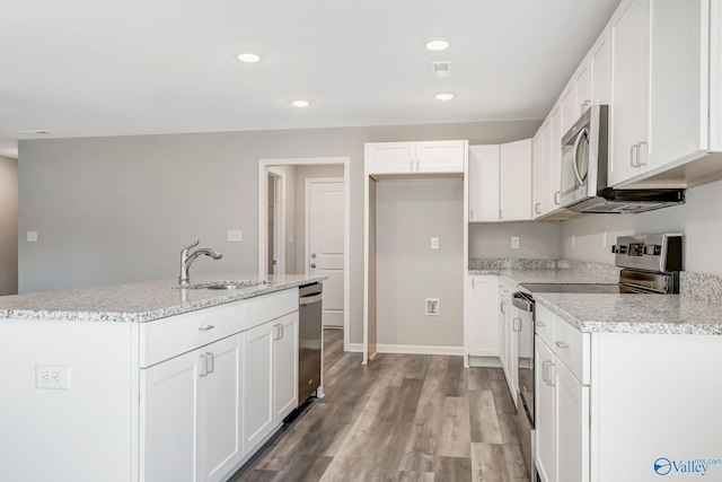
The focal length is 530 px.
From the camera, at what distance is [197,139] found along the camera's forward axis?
567cm

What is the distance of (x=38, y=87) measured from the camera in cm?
409

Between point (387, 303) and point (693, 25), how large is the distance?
4.12 meters

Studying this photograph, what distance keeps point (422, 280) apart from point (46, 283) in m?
4.32

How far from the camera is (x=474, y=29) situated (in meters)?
2.96

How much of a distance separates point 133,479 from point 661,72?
214cm

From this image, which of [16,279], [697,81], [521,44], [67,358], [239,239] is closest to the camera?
[697,81]

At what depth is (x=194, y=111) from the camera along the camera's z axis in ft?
15.6

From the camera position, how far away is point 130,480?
67.6 inches

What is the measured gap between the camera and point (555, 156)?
356cm

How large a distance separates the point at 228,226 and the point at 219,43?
272 cm

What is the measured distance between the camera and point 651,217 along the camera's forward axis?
2732 millimetres

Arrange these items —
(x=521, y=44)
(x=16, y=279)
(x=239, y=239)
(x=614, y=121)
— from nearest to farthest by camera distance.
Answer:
1. (x=614, y=121)
2. (x=521, y=44)
3. (x=239, y=239)
4. (x=16, y=279)

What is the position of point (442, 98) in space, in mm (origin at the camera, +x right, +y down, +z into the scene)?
(665, -1155, 4289)

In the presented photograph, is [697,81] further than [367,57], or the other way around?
[367,57]

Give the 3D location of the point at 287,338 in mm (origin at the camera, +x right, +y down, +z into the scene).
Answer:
(-432, 568, 3088)

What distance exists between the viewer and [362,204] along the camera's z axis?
208 inches

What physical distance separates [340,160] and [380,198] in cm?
56

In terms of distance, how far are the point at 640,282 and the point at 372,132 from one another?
3171 millimetres

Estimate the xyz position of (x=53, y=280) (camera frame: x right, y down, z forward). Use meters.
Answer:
(-3.54, 0.45, 6.07)

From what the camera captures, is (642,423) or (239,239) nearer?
(642,423)

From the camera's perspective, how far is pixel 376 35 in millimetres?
3047

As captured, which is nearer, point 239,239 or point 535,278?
point 535,278
